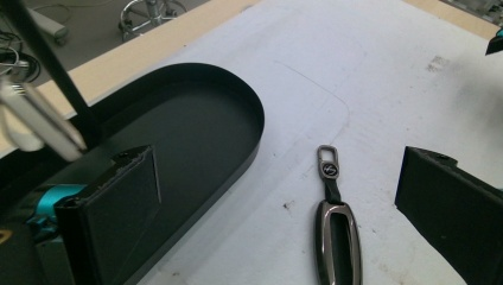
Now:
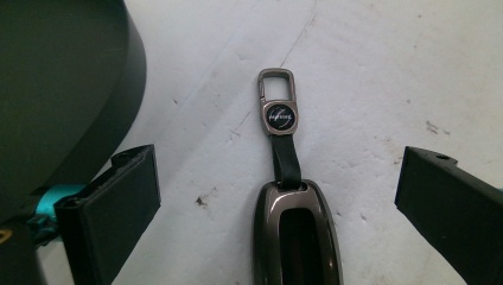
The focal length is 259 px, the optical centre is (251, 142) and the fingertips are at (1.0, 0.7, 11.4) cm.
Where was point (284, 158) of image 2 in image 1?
[332, 189]
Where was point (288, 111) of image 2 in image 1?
[334, 167]
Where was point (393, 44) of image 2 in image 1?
[392, 142]
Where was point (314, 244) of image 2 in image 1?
[347, 233]
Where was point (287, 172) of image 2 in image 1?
[333, 196]
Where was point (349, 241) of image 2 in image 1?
[365, 242]
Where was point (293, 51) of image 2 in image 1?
[336, 138]
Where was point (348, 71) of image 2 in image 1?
[366, 153]
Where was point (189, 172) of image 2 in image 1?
[280, 190]
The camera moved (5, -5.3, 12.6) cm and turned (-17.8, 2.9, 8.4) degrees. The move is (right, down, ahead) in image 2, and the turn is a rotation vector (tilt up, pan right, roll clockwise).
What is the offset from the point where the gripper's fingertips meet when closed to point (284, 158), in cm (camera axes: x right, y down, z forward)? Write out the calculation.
Match in image 1: (332, 189)
Lens distortion: small
Corrected for the turn = (332, 189) rotated by (17.8, -2.9, -8.4) degrees = (318, 97)
Disparity in y = 97 - 158 = -61 px
Pixels from centre = 97 - 142 = -45 px
Depth = (focal length · move down - pixels from centre · move ahead) / disparity = (259 · (-5.3) - (-45) · 12.6) / (-61) = (-1372.7 - (-567)) / (-61) = -805.7 / (-61) = 13.2 cm
Right of the camera = (x - centre x) · depth / focal length = (284 - 251) · 13.2 / 259 = 1.7 cm
Down from the camera = (y - centre y) · depth / focal length = (158 - 142) · 13.2 / 259 = 0.8 cm
From the fingertips = (right, down, depth) - fingertips = (1.7, 0.8, 13.2) - (1.0, 0.7, 11.4) = (0.7, 0.1, 1.8) cm
If I closed now, would that point be between the fingertips? no
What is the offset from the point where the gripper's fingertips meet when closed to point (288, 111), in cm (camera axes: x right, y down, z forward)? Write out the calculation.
Match in image 1: (334, 167)
Lens distortion: small
Corrected for the turn = (334, 167) rotated by (17.8, -2.9, -8.4) degrees = (318, 74)
Disparity in y = 74 - 111 = -37 px
Pixels from centre = 74 - 142 = -68 px
Depth = (focal length · move down - pixels from centre · move ahead) / disparity = (259 · (-5.3) - (-68) · 12.6) / (-37) = (-1372.7 - (-856.8)) / (-37) = -515.9 / (-37) = 13.9 cm
Right of the camera = (x - centre x) · depth / focal length = (288 - 251) · 13.9 / 259 = 2.0 cm
Down from the camera = (y - centre y) · depth / focal length = (111 - 142) · 13.9 / 259 = -1.7 cm
From the fingertips = (right, down, depth) - fingertips = (2.0, -1.7, 13.9) - (1.0, 0.7, 11.4) = (1.0, -2.4, 2.5) cm
If I closed now, would that point be between the fingertips? no
